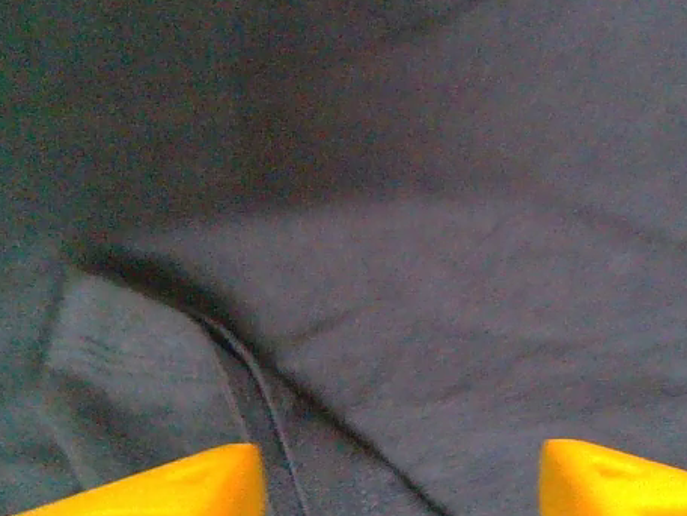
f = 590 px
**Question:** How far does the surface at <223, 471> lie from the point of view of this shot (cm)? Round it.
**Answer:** 8 centimetres

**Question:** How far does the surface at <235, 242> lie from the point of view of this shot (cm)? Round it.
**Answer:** 16 centimetres

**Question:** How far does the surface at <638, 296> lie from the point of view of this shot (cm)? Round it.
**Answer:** 16 centimetres

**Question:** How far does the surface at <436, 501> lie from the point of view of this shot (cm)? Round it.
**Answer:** 16 centimetres

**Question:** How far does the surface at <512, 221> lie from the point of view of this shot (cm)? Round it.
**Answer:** 15 centimetres

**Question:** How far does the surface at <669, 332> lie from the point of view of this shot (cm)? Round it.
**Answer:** 16 centimetres

